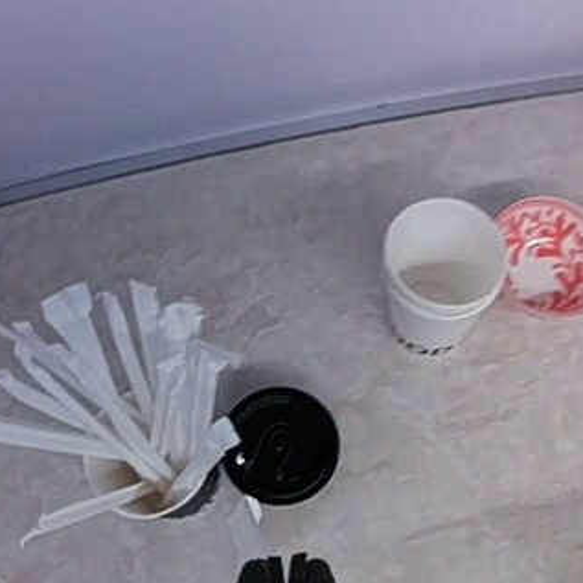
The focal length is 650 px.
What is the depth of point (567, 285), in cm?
53.8
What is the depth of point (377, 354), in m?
0.544
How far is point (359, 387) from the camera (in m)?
0.530
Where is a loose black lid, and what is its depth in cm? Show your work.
Position in the image: (280, 445)
Opposite edges: (275, 504), (289, 389)
Span in the image = √((289 - 275)² + (504 - 389)²) = 116 px
Actual span ≈ 8.9 cm
Distance = focal length · actual span / span in the image = 650 · 8.9 / 116 = 49.9 cm
